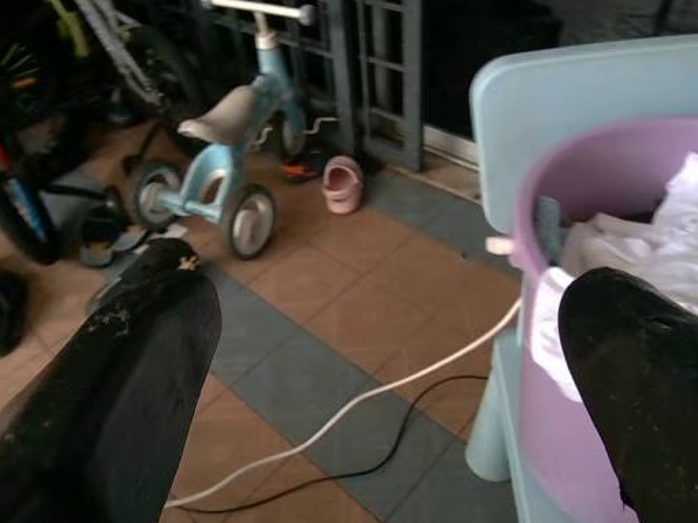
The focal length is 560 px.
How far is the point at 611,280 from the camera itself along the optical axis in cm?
8.8

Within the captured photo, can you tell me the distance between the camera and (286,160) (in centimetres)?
146.2

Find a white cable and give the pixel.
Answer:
[339, 413]

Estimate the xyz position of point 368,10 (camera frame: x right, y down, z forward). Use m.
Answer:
(0.044, -0.576, 1.279)

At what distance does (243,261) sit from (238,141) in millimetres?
271

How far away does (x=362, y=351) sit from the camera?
1066 mm

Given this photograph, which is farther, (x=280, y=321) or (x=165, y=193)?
(x=165, y=193)

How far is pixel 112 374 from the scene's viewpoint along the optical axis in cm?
6.5

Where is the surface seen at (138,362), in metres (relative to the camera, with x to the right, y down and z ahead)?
(-0.026, 0.012, 0.068)

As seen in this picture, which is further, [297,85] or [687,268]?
[297,85]

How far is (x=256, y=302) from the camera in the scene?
1.185 metres

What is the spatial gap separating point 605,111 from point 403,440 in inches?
24.72

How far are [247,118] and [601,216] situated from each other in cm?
95.0

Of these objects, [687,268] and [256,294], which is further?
[256,294]

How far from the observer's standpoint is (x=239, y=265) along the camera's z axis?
1268 millimetres

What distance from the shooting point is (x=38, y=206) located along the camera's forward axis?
4.271 feet

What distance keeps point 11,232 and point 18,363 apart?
0.865 feet

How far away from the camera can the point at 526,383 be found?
0.506 m
